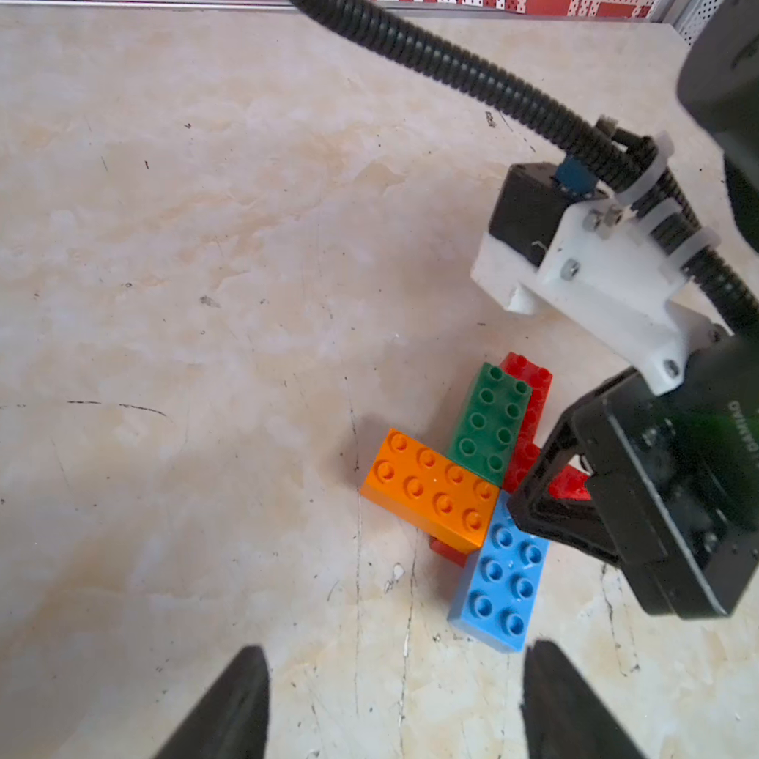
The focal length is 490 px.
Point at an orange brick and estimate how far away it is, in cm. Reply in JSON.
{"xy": [419, 486], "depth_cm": 23.8}
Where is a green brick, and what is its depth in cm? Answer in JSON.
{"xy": [487, 431], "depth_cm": 26.2}
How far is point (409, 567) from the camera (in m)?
0.259
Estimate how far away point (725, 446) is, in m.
0.139
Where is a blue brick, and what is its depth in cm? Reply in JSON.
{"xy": [492, 606], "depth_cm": 22.1}
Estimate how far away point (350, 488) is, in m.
0.271
